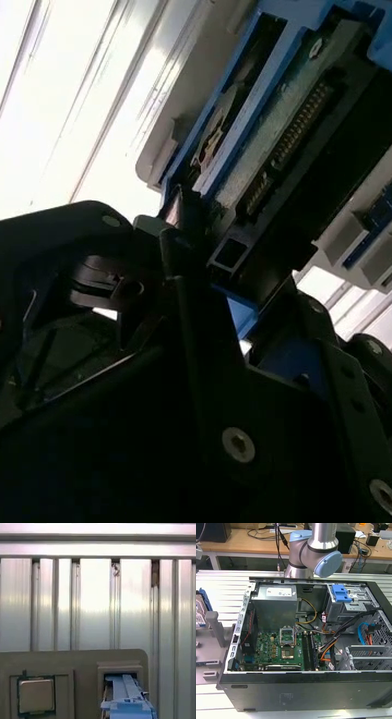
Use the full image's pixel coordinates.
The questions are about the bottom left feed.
Determine whether the small square chip at (x=37, y=695) is wider than 60 mm.
(a) No (b) Yes
(a) No
Give an estimate of the distance between the small square chip at (x=37, y=695) and the grey holder at (x=85, y=667).
(a) 30 mm (b) 53 mm (c) 17 mm
(b) 53 mm
